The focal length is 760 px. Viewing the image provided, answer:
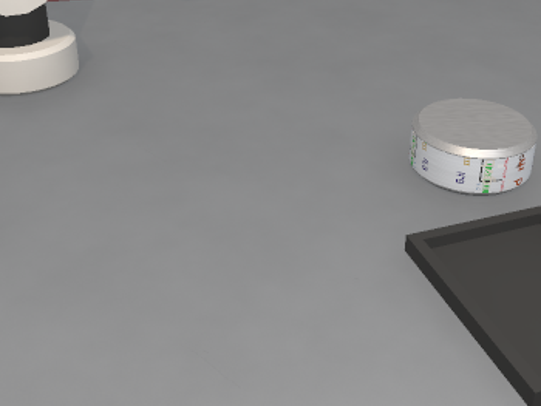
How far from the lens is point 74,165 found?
1.743 feet

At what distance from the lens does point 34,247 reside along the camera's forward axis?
454mm

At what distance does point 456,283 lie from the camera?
1.322 ft

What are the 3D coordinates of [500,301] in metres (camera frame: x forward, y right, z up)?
(0.402, 0.122, -0.053)

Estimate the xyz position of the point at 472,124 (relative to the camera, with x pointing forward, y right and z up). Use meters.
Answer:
(0.505, 0.137, 0.053)

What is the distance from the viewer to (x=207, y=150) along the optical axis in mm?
548

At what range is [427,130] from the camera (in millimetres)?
498

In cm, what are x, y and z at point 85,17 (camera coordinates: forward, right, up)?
(78.1, -18.7, 18.9)

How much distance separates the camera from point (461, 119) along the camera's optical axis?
511 millimetres

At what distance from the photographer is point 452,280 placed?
15.95 inches

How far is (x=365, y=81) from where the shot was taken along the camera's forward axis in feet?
2.133

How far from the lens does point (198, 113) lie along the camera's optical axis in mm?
598
